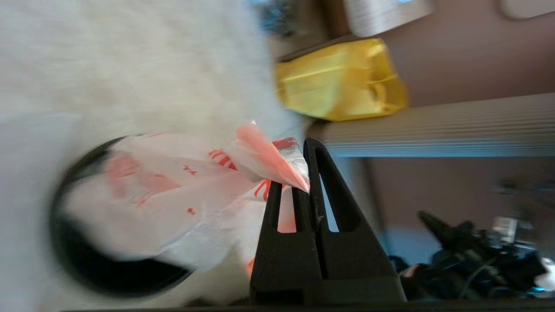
Determine whether the spot at pixel <142, 122> is located at a distance greater than 40 centimeters from the camera. Reply YES or NO. YES
Please give distance of the spot at pixel <313, 64> from the spot at pixel <384, 230>. (Unit: cm) No need to be exact. Digits only. 100
What is the depth value of the spot at pixel <55, 275>? (Unit: cm) No need to be exact. Digits only. 56
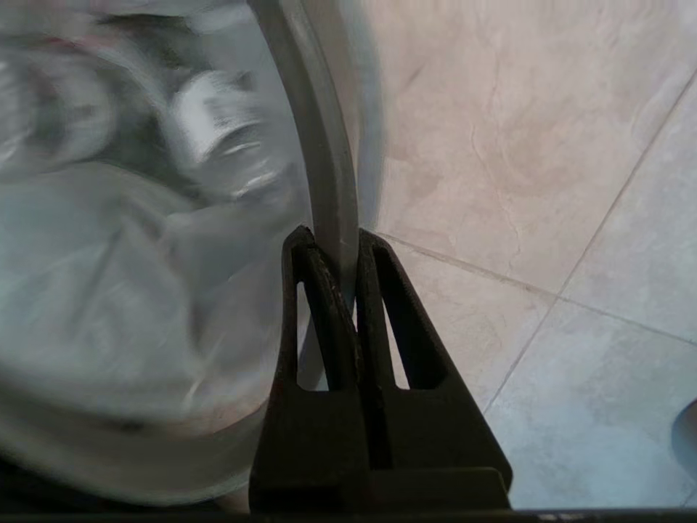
Determine whether the spot at pixel <586, 110> is located at a distance greater than 90 centimeters from the camera. Reply YES or NO. NO
Please give distance of the spot at pixel <528, 334> from the spot at pixel <494, 370>. (Unit: cm) No need to be exact. Digits only. 6
What is the depth value of the spot at pixel <406, 94>? (Unit: cm) No need to be exact. Digits only. 43
